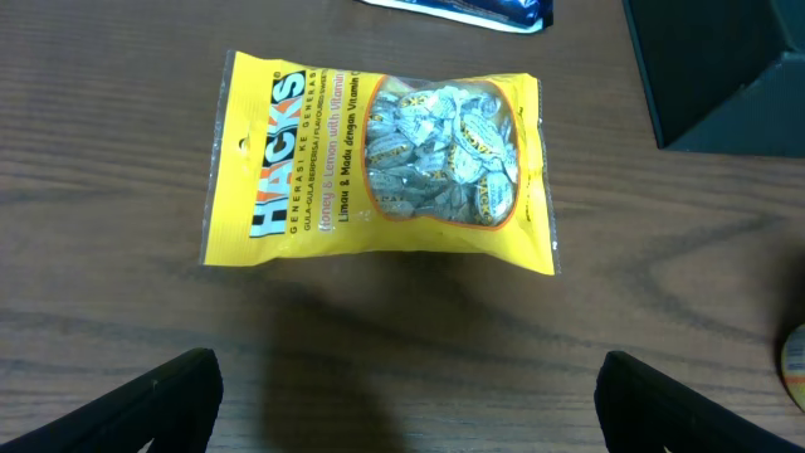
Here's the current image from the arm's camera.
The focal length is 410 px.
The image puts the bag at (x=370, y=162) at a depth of seven inches.
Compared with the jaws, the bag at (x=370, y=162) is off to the left.
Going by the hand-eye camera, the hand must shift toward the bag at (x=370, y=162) up.
